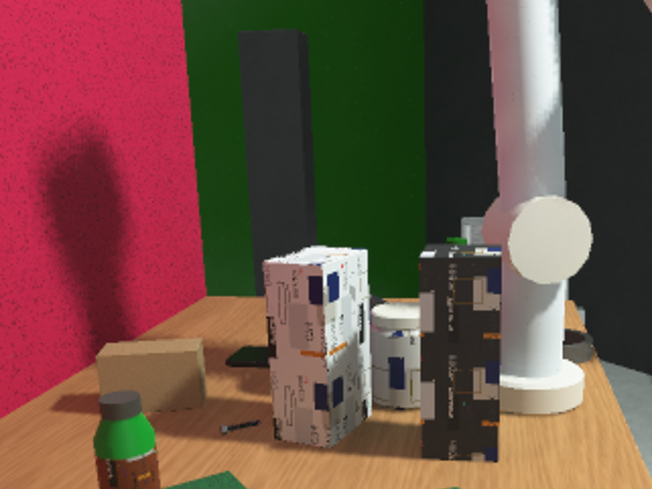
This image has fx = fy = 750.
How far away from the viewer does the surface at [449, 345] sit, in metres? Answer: 0.641 metres
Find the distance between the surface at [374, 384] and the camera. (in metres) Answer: 0.795 metres
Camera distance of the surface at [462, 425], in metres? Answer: 0.650 metres
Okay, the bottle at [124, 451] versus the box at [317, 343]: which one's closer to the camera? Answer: the bottle
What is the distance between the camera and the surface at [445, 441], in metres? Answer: 0.655 metres
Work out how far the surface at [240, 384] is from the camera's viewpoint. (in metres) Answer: 0.898 metres
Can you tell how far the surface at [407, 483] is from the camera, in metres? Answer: 0.618 metres
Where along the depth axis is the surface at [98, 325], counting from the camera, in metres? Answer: 1.036 metres
